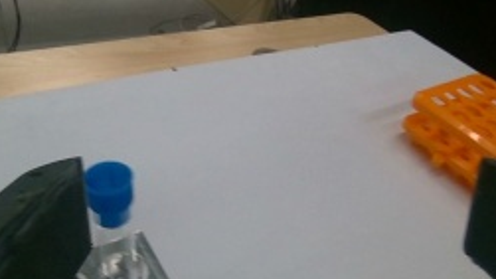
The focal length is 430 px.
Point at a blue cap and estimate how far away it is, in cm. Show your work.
Pixel: (109, 190)
Opposite edges: (108, 163), (108, 226)
Apparent size = 226 - 163 = 63 px
True size ~ 2.1 cm
Depth = focal length * true size / apparent size = 430 * 2.1 / 63 = 14.3 cm
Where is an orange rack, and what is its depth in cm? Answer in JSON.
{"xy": [473, 123], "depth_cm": 36.9}
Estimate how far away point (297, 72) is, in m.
0.474
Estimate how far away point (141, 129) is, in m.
0.353
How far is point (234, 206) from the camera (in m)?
0.310
